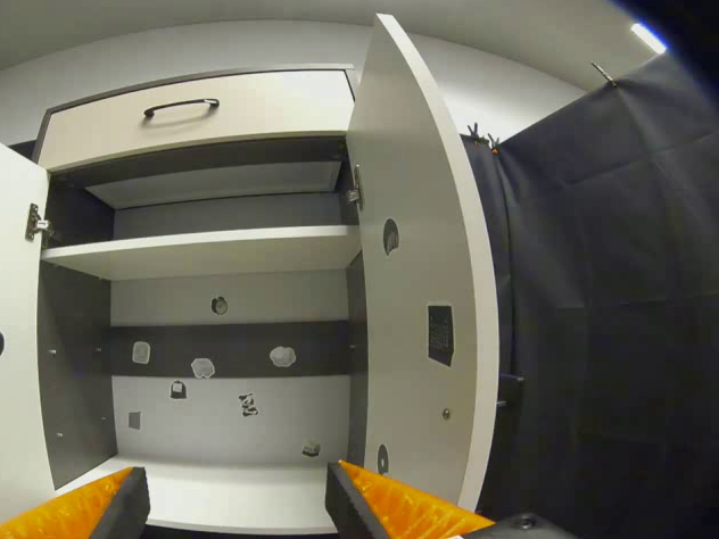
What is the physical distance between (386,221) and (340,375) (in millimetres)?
240

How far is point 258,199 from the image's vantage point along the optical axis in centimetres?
38.7

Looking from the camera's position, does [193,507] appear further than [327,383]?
No

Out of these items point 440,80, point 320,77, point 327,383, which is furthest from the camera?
point 440,80

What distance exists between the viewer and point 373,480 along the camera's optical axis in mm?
113

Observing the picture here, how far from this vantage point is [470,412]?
9.4 centimetres

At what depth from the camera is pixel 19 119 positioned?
51.2cm

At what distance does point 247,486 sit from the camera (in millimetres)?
270

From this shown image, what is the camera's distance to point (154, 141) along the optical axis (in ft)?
0.72

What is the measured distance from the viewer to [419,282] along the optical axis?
143mm

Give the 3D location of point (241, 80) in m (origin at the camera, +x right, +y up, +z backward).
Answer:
(-0.079, 0.179, -0.251)

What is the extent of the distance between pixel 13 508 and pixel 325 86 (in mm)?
436

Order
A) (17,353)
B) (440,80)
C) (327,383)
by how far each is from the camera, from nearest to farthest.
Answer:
(17,353)
(327,383)
(440,80)

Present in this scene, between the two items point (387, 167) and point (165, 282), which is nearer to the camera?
point (387, 167)

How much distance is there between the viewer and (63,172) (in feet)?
0.68

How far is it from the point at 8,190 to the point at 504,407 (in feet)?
2.14

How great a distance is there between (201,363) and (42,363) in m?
0.17

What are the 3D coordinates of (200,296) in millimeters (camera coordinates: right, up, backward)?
(-167, -31, -357)

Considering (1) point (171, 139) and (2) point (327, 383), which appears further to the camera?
(2) point (327, 383)

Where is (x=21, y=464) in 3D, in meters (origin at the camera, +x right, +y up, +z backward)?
(-0.220, -0.155, -0.132)

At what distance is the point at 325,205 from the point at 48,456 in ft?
1.29

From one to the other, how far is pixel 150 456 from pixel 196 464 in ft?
0.19

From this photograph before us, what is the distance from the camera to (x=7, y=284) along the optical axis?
6.08 inches
